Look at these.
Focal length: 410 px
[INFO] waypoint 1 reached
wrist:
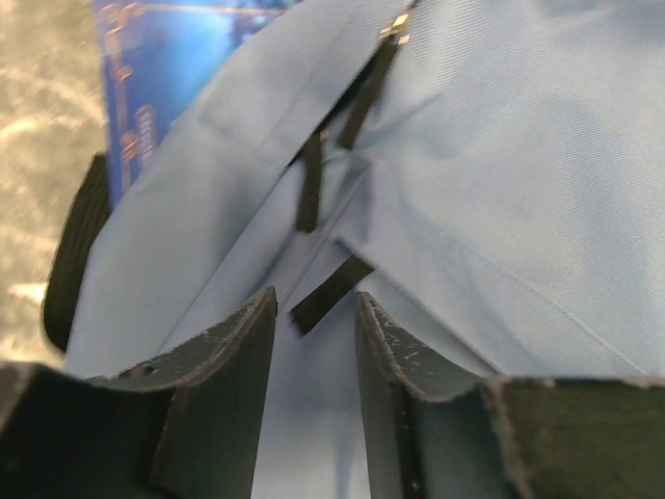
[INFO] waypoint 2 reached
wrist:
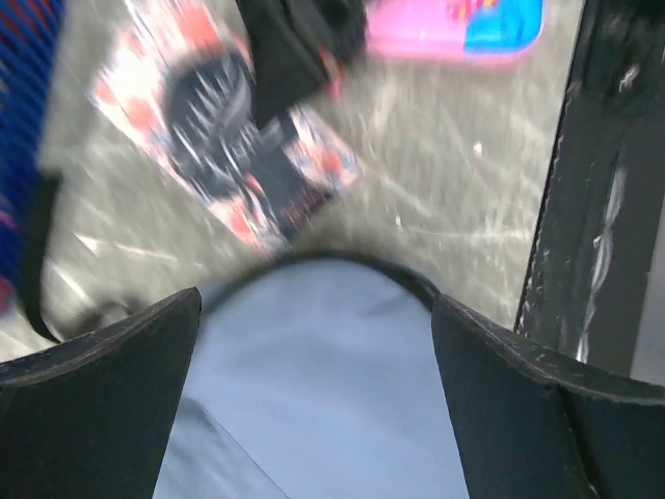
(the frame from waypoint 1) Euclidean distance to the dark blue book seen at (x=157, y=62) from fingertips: 146 mm
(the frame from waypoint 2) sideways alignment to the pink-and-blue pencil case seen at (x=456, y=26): 115 mm right
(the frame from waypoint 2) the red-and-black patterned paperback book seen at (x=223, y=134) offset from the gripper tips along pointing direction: 218 mm
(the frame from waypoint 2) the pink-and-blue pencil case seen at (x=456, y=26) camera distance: 362 mm
